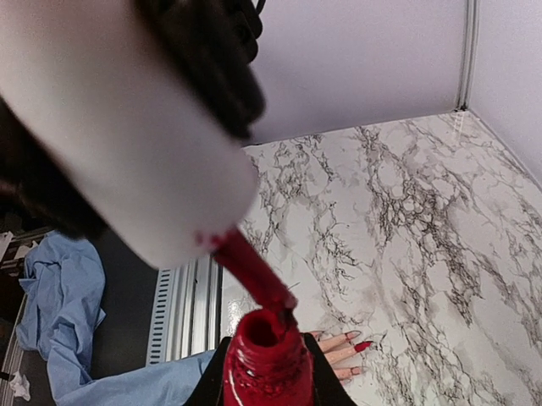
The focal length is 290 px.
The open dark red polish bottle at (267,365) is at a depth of 6 centimetres.
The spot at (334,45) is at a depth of 64 centimetres.
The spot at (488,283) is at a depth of 37 centimetres.
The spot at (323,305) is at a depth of 43 centimetres.
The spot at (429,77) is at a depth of 70 centimetres.
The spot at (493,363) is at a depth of 28 centimetres.
